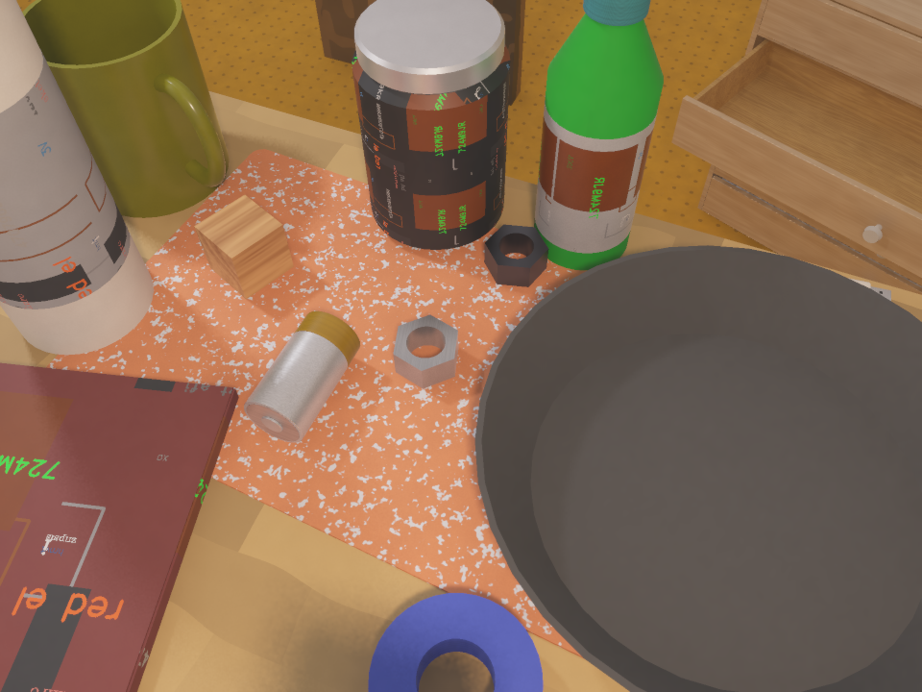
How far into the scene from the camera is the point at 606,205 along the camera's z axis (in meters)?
0.43

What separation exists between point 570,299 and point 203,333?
204 mm

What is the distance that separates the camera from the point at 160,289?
18.49 inches

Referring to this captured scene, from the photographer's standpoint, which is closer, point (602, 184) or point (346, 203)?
point (602, 184)

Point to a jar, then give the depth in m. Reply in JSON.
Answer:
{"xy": [433, 117], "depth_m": 0.400}

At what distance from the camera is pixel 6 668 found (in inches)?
13.26

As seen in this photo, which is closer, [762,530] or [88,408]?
[762,530]

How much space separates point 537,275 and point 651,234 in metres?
0.08

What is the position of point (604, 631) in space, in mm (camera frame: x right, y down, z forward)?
(61, 122, 345)

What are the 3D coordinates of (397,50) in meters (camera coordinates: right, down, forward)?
(-0.031, -0.144, 0.393)

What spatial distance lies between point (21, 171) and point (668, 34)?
218.4cm

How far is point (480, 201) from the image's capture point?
45.8cm

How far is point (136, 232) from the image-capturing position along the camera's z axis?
50.0cm

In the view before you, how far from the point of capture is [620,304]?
16.81 inches

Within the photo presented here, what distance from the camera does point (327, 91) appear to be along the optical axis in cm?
210.3

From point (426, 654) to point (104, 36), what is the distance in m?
0.41

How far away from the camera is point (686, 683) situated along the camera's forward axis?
12.94 inches

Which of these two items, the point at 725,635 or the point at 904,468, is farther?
the point at 904,468

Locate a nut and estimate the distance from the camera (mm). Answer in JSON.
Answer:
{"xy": [519, 244], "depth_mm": 477}
